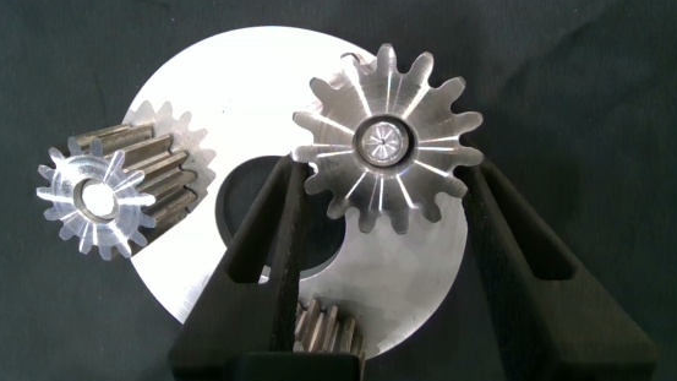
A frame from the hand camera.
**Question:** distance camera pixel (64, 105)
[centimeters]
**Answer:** roughly 15.8cm

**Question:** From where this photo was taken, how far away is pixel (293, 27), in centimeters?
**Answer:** roughly 13.1cm

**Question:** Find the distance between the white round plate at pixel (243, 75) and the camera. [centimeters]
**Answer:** roughly 13.7cm

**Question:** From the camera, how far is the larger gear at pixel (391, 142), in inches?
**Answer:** roughly 3.9in

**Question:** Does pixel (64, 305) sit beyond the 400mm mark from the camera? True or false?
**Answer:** false

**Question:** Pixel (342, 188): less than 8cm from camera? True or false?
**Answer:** false

